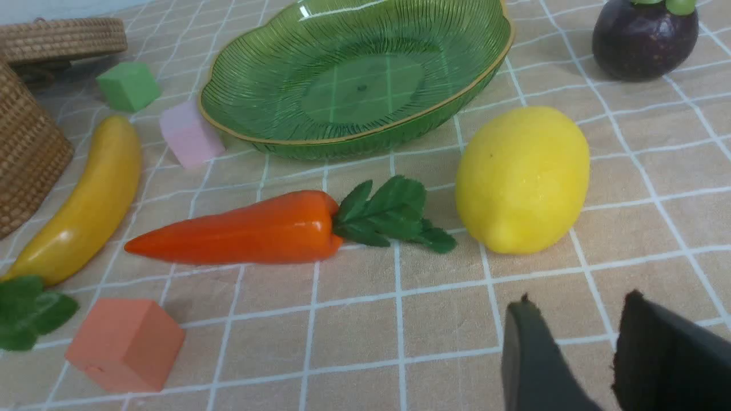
Depth-wise, which is further back, the spot at 338,119 or the spot at 128,287?
the spot at 338,119
Farther one, the spot at 105,218 or the spot at 559,222?
the spot at 105,218
Please tell me the depth of the spot at 606,70 as seen from the camera. Answer in inches.
~14.5 in
